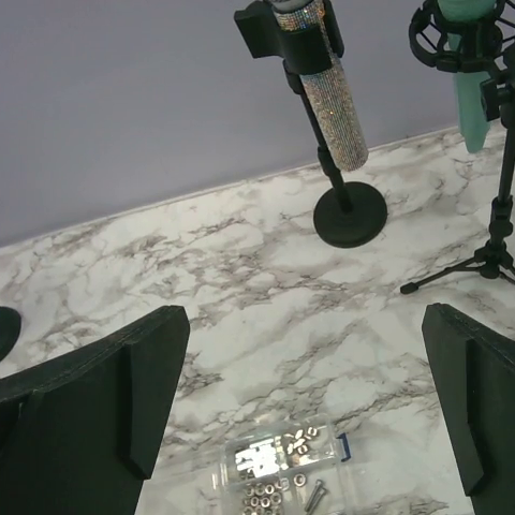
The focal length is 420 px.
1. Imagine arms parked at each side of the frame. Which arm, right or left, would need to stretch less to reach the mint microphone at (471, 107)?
right
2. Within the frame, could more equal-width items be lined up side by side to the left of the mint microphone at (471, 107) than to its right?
yes
